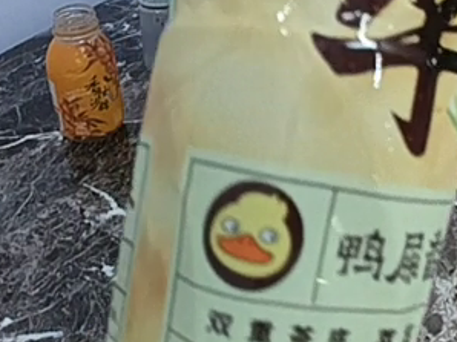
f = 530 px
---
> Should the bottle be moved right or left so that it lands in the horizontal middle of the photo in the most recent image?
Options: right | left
right
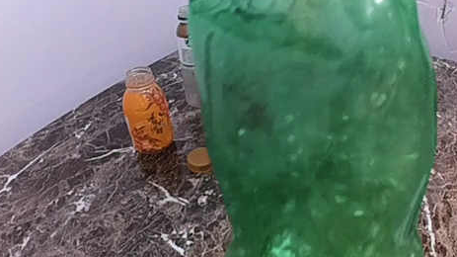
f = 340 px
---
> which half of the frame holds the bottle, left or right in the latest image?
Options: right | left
left
